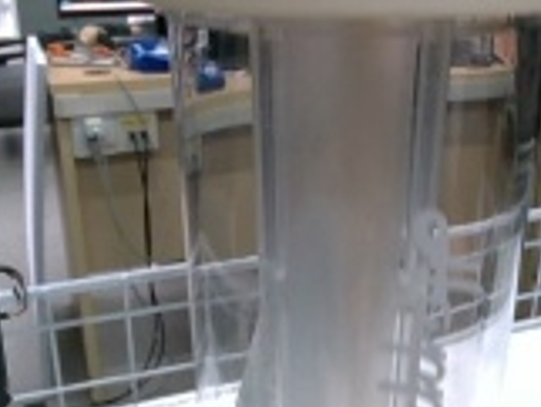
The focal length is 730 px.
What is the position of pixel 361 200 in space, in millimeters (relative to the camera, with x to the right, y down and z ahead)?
(16, 0, 127)

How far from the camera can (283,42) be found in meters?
0.12

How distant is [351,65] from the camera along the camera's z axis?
0.12 meters

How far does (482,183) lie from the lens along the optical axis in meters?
0.13

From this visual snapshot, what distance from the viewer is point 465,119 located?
0.410ft

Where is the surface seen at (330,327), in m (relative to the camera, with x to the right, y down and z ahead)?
(0.011, 0.024, 0.136)

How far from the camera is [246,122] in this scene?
0.13m

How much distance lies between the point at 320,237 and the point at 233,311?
0.03 meters

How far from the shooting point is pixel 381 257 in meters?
0.13

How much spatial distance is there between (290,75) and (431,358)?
0.202 feet

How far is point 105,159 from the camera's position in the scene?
159.6 centimetres

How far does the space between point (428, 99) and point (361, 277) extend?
1.34 inches

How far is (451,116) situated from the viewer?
12.4cm

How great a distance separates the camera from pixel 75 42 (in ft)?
5.86

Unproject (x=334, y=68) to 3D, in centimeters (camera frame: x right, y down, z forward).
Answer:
(1.0, -2.2, 11.9)
